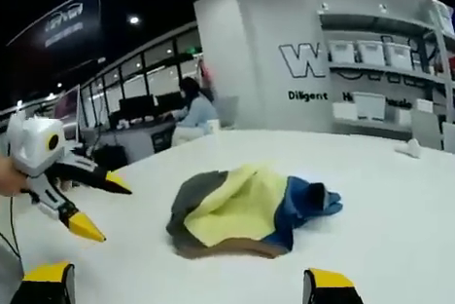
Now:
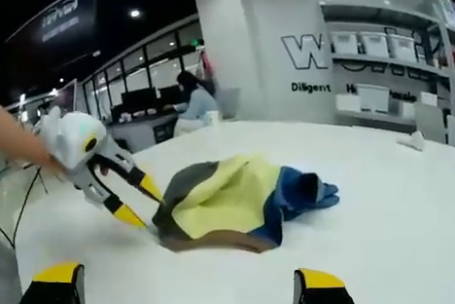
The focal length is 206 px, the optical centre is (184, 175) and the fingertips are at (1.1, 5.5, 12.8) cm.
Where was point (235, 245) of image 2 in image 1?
[249, 252]
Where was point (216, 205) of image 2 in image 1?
[227, 213]
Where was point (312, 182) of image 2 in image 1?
[319, 191]
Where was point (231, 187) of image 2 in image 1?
[241, 196]
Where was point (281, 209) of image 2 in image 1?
[292, 217]
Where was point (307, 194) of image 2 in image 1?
[315, 202]
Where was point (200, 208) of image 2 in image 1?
[212, 216]
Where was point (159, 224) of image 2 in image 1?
[174, 233]
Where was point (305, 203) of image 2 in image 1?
[313, 210]
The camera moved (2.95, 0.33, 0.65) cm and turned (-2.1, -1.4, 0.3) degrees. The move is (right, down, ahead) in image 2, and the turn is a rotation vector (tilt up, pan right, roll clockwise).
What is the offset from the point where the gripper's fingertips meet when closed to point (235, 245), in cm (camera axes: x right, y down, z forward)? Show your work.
Match in image 1: (249, 252)
Lens distortion: too large to triangulate
Estimated depth ~ 26.2 cm
Right of the camera ~ 6.9 cm
Down from the camera ~ 9.6 cm
From the fingertips = (right, down, depth) - fingertips = (6.9, 9.6, 26.2) - (1.1, 5.5, 12.8) = (5.8, 4.1, 13.4) cm
Would the fingertips close on that exact spot? no
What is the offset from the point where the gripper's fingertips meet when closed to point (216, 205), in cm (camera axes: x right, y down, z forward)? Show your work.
Match in image 1: (227, 213)
Lens distortion: too large to triangulate
Estimated depth ~ 35.2 cm
Right of the camera = (x - centre x) * depth / focal length = (216 - 184) * 35.2 / 206 = 5.5 cm
Down from the camera = (y - centre y) * depth / focal length = (205 - 175) * 35.2 / 206 = 5.1 cm
From the fingertips = (right, down, depth) - fingertips = (5.5, 5.1, 35.2) - (1.1, 5.5, 12.8) = (4.4, -0.4, 22.4) cm
Would the fingertips close on that exact spot? no
